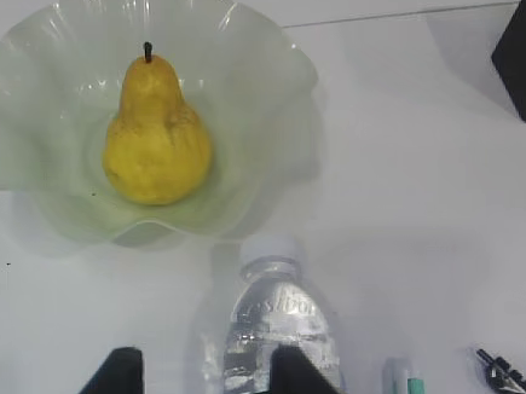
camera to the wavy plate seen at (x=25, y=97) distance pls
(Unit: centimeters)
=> 39.7 cm
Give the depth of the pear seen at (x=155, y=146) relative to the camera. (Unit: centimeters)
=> 34.0 cm
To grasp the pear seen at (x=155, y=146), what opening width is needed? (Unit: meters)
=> 0.059 m
